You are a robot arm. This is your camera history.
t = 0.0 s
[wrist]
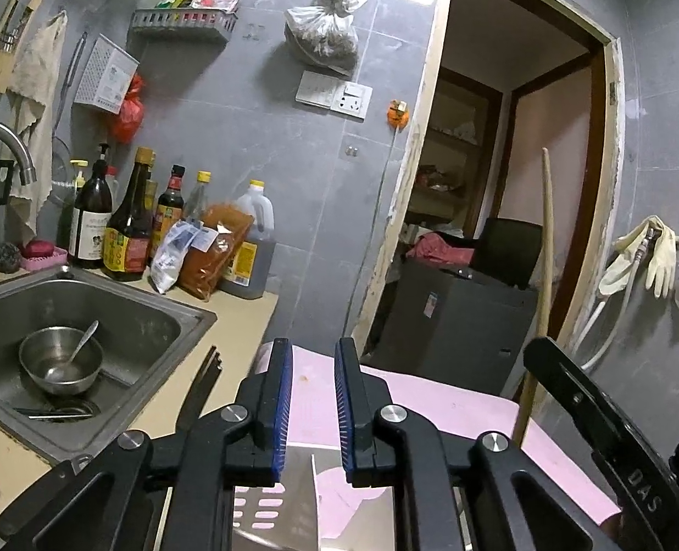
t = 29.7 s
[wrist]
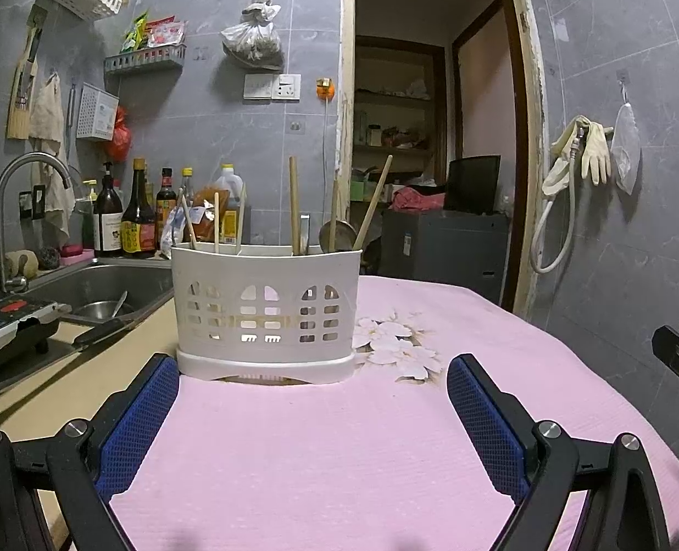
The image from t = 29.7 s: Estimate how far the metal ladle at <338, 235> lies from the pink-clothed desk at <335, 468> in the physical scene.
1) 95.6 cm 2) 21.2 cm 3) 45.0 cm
2) 21.2 cm
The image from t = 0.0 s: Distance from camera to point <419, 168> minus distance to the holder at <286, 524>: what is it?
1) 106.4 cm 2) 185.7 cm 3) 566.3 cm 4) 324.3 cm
2) 185.7 cm
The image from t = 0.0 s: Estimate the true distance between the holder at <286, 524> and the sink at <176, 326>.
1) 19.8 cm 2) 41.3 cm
2) 41.3 cm
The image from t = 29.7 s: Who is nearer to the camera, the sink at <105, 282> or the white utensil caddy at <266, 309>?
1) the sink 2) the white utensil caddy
2) the white utensil caddy
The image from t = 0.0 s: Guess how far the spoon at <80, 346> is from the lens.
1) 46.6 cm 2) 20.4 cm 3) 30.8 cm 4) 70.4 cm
1) 46.6 cm
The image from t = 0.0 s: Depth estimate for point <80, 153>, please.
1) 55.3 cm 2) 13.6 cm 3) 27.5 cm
1) 55.3 cm
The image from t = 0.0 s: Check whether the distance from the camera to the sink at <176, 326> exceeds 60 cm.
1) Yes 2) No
2) No
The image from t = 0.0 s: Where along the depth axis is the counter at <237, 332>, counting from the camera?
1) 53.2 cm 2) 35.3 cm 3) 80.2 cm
1) 53.2 cm
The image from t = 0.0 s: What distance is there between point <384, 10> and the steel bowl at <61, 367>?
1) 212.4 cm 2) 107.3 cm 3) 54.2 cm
2) 107.3 cm
